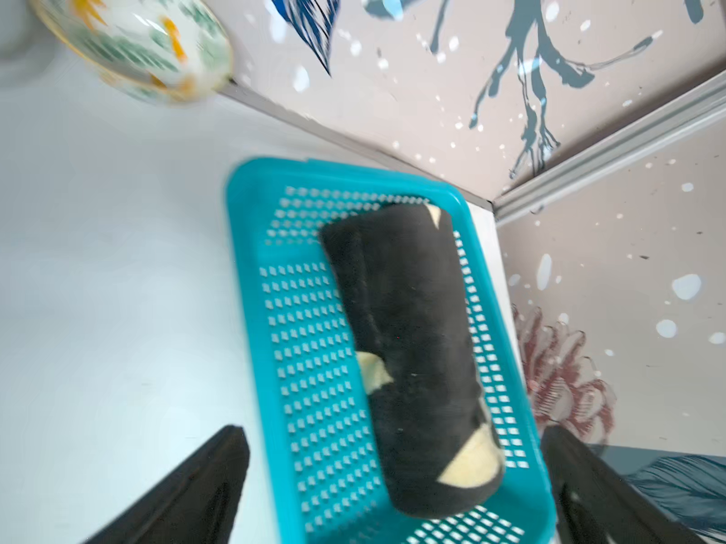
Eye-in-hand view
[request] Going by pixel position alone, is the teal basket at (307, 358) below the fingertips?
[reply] no
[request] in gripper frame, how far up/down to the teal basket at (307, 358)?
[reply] 4.8 inches down
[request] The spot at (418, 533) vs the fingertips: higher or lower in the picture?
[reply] lower
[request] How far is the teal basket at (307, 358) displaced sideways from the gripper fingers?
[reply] 3.5 inches left
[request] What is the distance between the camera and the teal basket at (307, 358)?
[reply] around 11.8 inches
